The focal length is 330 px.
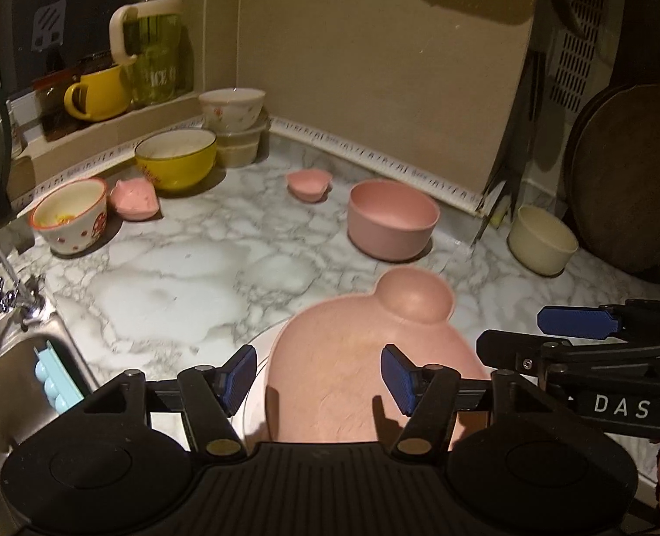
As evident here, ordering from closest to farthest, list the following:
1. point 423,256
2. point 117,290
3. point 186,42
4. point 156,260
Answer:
point 117,290, point 156,260, point 423,256, point 186,42

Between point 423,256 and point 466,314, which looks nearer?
point 466,314

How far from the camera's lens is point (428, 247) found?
0.425 m

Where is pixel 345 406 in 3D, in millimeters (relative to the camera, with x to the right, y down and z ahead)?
(13, 105, 232)

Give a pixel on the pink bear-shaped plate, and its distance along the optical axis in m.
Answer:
(367, 375), 0.252 m

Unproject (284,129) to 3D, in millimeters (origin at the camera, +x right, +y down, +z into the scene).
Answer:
(-80, -246, 538)

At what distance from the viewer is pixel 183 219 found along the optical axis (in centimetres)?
41.2

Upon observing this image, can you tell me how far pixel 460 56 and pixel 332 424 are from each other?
0.415 meters

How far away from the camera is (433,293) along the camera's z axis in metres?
0.285

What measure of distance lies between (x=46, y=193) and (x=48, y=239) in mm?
116

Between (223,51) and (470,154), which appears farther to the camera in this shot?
(223,51)

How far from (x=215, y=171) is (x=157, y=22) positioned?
292mm

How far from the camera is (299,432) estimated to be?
0.692 feet

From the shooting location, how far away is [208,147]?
0.423 metres

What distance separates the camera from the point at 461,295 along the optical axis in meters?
0.363

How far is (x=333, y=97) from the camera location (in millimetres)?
456

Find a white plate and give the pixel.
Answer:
[258, 367]

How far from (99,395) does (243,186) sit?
45.5 centimetres

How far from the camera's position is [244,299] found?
32.4 cm
